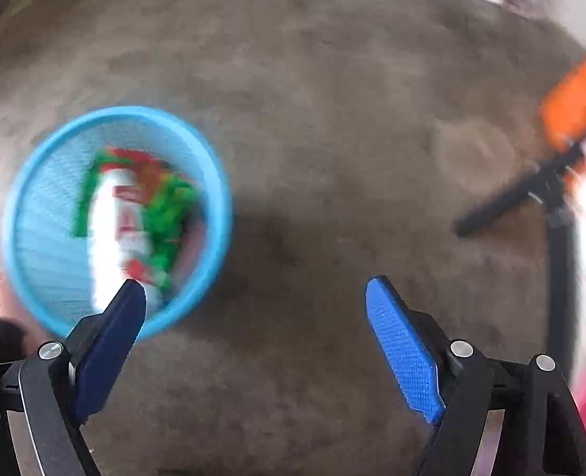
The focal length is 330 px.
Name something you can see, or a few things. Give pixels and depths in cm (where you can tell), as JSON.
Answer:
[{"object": "tripod", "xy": [557, 222]}, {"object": "bottle", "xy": [111, 233], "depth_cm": 29.0}]

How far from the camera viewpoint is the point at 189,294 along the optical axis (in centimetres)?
27.1

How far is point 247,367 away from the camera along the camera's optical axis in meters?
0.454

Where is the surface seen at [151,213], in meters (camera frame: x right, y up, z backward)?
(-0.164, 0.026, -0.353)

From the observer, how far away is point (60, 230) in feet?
1.119

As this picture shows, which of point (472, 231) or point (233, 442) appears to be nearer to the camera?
point (233, 442)

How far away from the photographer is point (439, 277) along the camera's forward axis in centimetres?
51.9

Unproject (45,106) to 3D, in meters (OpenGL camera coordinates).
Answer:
(-0.531, 0.272, -0.508)

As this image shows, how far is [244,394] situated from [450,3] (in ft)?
3.862

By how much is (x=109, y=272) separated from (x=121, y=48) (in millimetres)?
578

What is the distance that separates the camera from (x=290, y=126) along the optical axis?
1.822 ft

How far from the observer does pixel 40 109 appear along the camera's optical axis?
50.5cm

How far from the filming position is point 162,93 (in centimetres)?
54.4

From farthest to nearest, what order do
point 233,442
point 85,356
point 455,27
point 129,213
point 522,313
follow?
point 455,27 > point 522,313 > point 233,442 > point 129,213 > point 85,356

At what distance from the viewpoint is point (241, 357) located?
17.97 inches

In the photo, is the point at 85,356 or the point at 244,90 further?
the point at 244,90

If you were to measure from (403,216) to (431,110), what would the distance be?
262 mm

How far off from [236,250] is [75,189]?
0.830 feet
